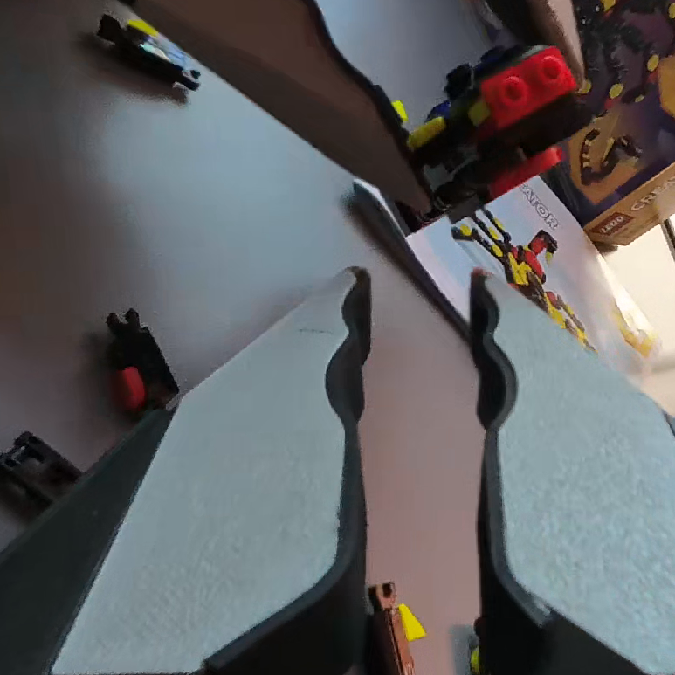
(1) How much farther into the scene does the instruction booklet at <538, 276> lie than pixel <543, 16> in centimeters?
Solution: 13.8 cm
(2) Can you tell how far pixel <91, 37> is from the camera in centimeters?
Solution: 19.8 cm
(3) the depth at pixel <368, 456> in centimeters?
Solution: 18.5 cm
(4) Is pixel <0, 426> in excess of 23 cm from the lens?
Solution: no
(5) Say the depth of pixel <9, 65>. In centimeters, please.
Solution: 18.0 cm
